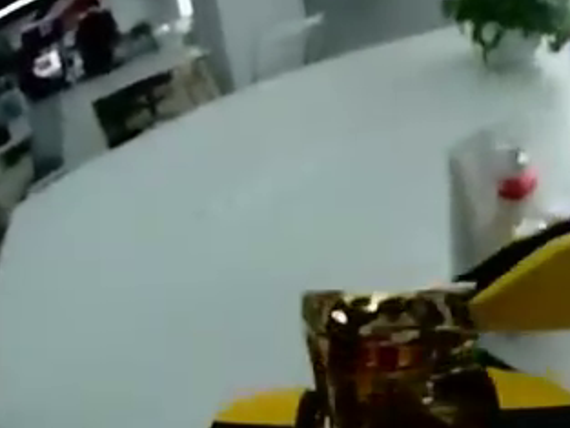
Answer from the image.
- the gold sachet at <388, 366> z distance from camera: 11.6 cm
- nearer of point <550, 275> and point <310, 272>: point <550, 275>
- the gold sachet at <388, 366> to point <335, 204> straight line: 42.3 cm
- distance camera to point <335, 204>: 53.3 cm
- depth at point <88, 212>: 73.2 cm
